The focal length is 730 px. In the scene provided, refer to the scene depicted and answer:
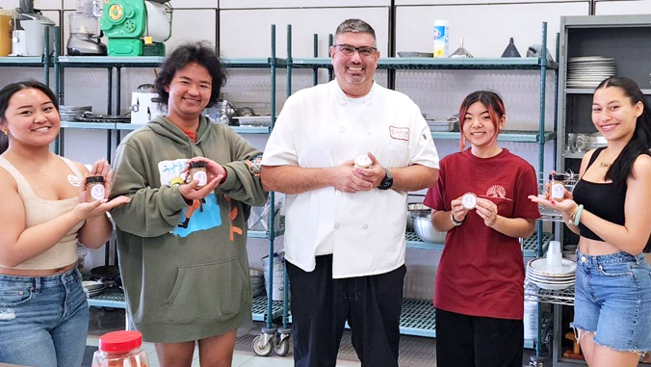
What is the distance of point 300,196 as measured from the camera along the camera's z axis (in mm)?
2654

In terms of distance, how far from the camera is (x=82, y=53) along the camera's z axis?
4848mm

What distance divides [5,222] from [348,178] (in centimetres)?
110

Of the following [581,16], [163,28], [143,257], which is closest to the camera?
[143,257]

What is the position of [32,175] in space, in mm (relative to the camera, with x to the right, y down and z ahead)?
(-958, -25, 2389)

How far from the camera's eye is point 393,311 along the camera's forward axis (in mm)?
2646

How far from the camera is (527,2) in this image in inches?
181

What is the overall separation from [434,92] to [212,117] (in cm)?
146

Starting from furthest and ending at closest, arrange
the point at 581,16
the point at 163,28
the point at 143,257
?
the point at 163,28 → the point at 581,16 → the point at 143,257

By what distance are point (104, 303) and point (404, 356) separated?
2.00 meters

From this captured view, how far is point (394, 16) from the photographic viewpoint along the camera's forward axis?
15.9ft

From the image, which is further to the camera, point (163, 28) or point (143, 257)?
point (163, 28)

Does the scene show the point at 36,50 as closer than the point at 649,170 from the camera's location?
No

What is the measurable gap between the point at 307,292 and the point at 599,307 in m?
1.13

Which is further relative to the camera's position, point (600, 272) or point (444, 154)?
point (444, 154)

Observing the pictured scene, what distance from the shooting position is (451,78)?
4.79 m

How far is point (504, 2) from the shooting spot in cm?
464

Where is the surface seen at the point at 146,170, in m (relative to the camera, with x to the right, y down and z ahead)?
(-0.62, -0.05, 2.52)

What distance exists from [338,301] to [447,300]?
53 cm

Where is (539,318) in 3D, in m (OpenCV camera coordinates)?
(1.20, 0.76, 4.10)

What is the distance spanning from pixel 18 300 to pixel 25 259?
0.13 meters

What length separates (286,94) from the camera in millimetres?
4934

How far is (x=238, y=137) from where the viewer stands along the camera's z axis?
9.20 ft
